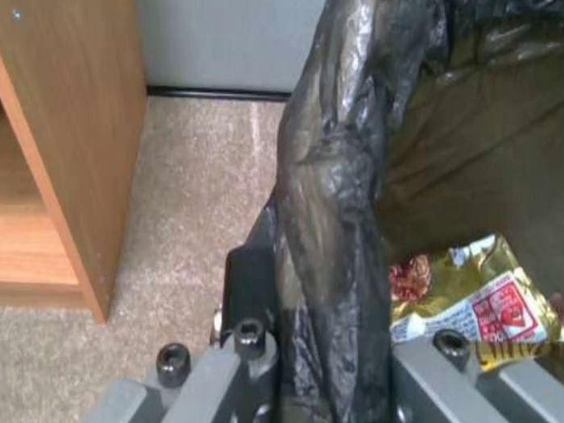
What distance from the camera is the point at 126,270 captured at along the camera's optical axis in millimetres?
531

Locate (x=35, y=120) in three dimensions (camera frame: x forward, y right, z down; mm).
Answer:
(313, -203, -57)

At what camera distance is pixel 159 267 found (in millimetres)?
537

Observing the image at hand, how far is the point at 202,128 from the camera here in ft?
2.186

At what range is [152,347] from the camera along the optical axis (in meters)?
0.484

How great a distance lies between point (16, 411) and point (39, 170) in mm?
242

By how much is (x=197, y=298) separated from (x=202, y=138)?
8.80 inches

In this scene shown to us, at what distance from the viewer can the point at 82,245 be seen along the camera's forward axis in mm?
413

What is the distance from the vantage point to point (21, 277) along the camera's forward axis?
43.6 cm

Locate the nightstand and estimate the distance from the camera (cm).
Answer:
[50, 93], 33.5 cm

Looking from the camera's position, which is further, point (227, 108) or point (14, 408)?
point (227, 108)

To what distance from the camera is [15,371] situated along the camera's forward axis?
450mm

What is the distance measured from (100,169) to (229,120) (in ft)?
0.876

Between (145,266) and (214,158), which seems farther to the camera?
(214,158)

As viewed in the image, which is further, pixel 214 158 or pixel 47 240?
pixel 214 158

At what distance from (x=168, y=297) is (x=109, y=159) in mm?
155

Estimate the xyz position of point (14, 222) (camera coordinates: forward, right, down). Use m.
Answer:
(0.466, -0.332, 0.010)

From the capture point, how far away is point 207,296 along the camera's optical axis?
1.724 feet
